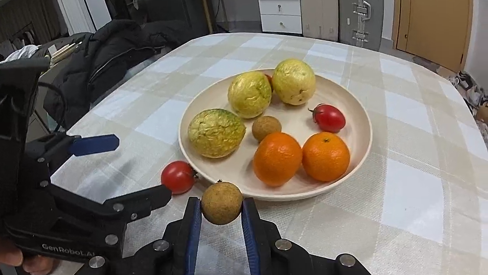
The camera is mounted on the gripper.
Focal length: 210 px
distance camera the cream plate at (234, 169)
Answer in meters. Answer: 0.209 meters
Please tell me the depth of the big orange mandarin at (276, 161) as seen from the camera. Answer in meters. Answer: 0.162 meters
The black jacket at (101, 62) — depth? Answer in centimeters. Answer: 63.2 centimeters
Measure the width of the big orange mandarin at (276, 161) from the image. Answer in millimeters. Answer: 37 millimeters
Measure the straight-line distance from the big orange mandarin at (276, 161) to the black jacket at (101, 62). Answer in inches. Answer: 29.3 inches
